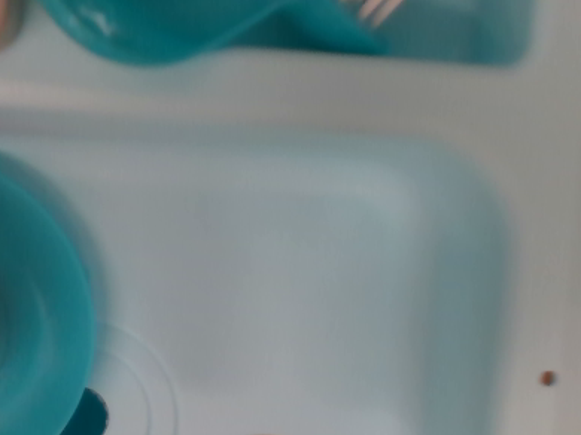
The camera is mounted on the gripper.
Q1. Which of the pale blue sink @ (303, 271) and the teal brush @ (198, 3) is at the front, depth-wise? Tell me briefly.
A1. The teal brush, it seems.

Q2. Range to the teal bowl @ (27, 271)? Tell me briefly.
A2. Roughly 24.6 centimetres from the viewpoint.

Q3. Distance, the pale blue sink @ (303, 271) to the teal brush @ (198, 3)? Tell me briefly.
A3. Around 9.4 centimetres, point to point.

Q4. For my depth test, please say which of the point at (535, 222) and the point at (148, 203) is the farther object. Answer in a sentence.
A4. That would be the point at (148, 203).

